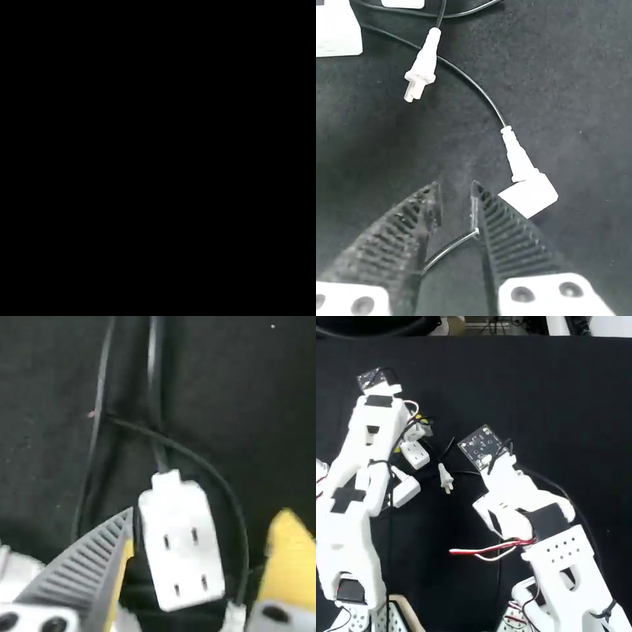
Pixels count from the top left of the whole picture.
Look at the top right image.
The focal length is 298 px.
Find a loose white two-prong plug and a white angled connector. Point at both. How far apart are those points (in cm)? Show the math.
Loose white two-prong plug: pixel (421, 66), depth: about 19.4 cm
White angled connector: pixel (528, 193), depth: about 18.9 cm
Gap across the image: about 10.7 cm
Depth gap = 19.4 - 18.9 = 0.5 cm
Distance = sqrt(gap across the image^2 + depth gap^2) = sqrt(10.7^2 + 0.5^2) = 10.7 cm
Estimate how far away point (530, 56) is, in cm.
22.1
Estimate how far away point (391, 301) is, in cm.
7.4
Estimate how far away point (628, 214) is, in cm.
22.2
